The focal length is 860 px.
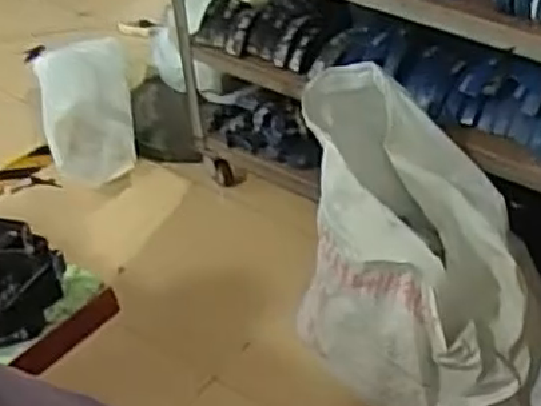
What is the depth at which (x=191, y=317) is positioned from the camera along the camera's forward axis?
2.025 m

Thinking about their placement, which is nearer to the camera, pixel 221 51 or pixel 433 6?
pixel 433 6

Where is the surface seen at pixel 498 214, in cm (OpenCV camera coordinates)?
(46.8, 2.2, 173.2)

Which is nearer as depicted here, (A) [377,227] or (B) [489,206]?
(A) [377,227]

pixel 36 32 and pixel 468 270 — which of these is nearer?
pixel 468 270

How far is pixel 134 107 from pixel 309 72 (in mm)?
627

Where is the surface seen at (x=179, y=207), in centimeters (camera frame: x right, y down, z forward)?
(-23.2, 1.4, 229.6)

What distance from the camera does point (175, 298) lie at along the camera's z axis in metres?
2.057

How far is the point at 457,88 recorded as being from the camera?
1.832 meters

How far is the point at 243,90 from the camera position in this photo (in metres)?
2.237

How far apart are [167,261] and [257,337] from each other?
17.00 inches

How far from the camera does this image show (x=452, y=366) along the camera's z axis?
148.6cm

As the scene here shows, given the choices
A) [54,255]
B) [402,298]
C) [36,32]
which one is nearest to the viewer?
[54,255]

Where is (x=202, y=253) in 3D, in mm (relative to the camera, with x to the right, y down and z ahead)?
(-172, 130, 2256)

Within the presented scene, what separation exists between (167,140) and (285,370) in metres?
0.728

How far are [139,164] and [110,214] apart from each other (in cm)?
15.1

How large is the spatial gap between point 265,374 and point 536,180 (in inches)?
28.77

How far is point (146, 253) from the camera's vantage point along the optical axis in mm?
2278

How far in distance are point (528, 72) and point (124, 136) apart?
1.040 meters

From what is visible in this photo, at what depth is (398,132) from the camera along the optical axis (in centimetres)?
176.2

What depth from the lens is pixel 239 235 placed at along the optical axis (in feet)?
7.319

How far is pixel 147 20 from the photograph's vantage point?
2.693 meters

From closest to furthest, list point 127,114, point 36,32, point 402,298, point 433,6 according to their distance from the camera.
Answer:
1. point 402,298
2. point 433,6
3. point 127,114
4. point 36,32
